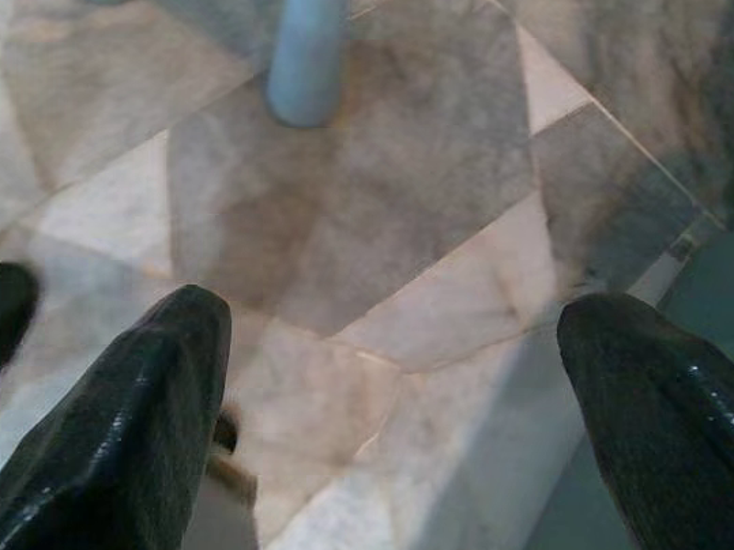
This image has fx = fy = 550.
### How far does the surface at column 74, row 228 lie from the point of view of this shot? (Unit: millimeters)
Its depth is about 617 mm.

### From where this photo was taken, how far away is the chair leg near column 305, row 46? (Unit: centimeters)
53.6 cm, roughly.

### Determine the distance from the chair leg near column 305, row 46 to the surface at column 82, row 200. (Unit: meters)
Around 0.310 m, point to point.

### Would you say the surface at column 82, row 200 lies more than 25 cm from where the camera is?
Yes.

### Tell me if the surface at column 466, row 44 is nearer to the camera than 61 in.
Yes.

